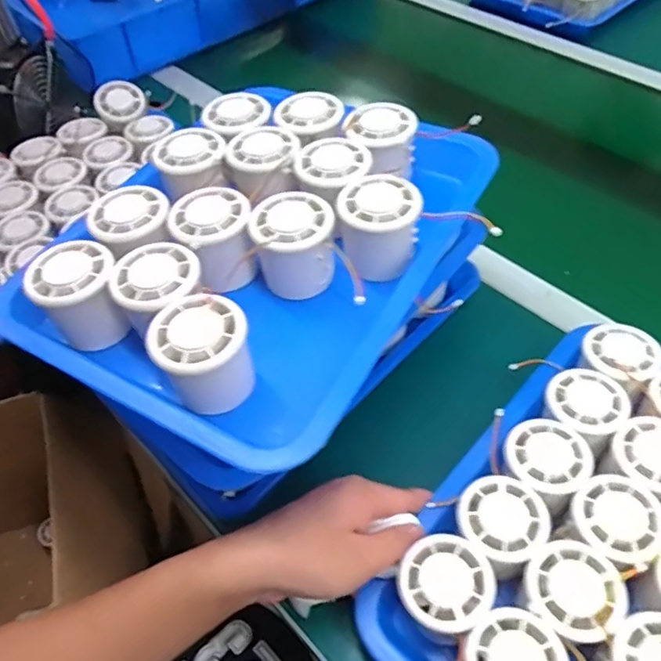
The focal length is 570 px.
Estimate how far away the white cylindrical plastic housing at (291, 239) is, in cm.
41.3
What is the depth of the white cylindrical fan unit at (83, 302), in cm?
39.1
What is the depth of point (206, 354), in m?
0.325
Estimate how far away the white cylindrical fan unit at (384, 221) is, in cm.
41.6
